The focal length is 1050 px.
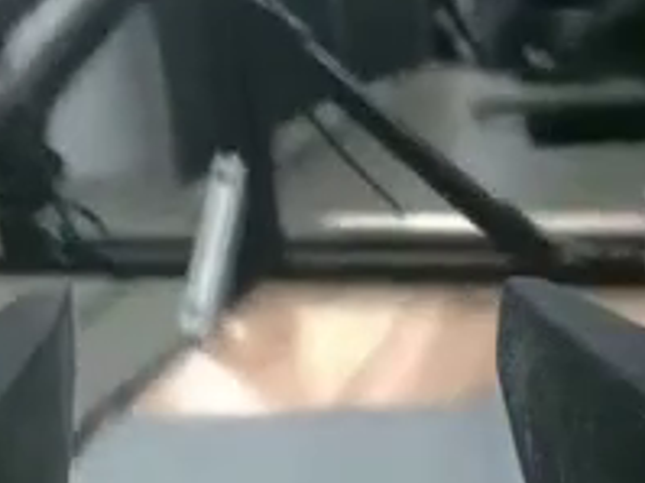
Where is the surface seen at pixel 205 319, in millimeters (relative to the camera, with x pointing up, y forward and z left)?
(-57, 791, 89)

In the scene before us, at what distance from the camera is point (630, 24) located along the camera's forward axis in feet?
1.705

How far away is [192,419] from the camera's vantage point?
2.131ft

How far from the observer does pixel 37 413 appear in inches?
3.38

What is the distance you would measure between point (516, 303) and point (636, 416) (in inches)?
0.93

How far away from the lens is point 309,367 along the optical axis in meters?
0.712

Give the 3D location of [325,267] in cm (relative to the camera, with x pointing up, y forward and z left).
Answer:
(-1.9, 86.7, 0.0)

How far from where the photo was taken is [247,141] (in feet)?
2.795

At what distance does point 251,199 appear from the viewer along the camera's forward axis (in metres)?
0.860

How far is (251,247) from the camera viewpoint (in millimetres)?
868

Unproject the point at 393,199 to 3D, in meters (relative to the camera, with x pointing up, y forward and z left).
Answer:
(0.042, 1.011, -0.064)

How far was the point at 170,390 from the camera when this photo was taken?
698 millimetres

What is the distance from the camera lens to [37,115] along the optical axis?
92.9 centimetres

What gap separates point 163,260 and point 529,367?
83.4 cm
